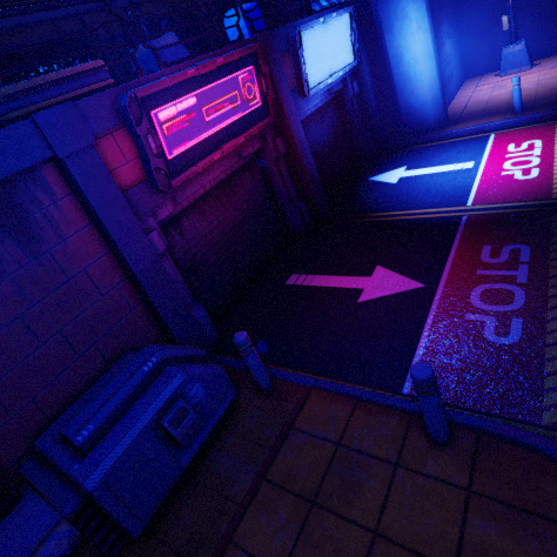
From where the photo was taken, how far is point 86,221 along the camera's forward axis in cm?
533

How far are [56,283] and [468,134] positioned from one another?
39.6 feet

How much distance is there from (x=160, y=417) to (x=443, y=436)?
317cm

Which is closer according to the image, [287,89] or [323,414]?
[323,414]

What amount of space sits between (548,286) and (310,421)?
13.3ft

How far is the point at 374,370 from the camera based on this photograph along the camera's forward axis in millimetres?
5718

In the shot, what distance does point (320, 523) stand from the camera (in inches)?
164

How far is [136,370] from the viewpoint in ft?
16.2

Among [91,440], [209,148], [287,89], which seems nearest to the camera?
[91,440]

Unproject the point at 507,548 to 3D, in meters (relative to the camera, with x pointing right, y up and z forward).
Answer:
(1.92, -2.25, 3.52)

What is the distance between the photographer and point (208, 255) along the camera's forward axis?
8045 millimetres

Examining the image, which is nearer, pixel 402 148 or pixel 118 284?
pixel 118 284

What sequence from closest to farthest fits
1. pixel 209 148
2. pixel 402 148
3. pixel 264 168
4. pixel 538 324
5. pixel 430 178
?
1. pixel 538 324
2. pixel 209 148
3. pixel 264 168
4. pixel 430 178
5. pixel 402 148

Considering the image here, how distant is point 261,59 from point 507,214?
19.3 feet

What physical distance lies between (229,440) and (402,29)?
40.2 ft

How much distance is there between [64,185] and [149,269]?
173 centimetres

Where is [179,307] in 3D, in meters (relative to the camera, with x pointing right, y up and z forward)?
(-1.70, -0.46, 6.40)

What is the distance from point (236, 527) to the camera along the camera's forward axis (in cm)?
443

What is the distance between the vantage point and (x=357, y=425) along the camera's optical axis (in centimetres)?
489

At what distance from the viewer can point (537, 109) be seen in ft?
35.6

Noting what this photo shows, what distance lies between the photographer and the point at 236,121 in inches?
281

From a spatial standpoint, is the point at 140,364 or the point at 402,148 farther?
the point at 402,148

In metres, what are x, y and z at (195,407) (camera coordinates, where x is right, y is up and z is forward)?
(-1.08, -1.64, 5.01)
